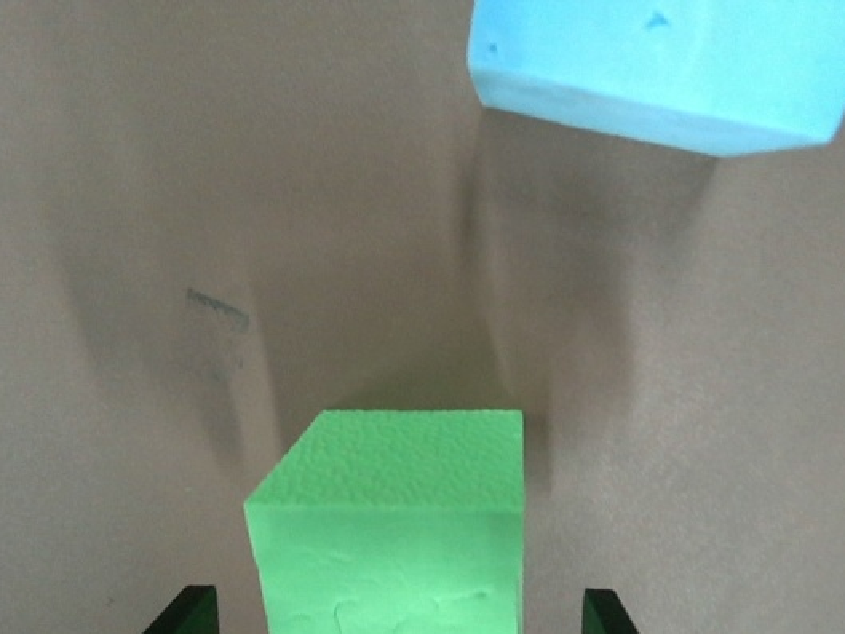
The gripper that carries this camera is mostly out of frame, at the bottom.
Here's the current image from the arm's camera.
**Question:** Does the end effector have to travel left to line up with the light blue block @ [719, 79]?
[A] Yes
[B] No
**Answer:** B

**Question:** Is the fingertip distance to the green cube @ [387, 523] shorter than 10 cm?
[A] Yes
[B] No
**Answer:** A

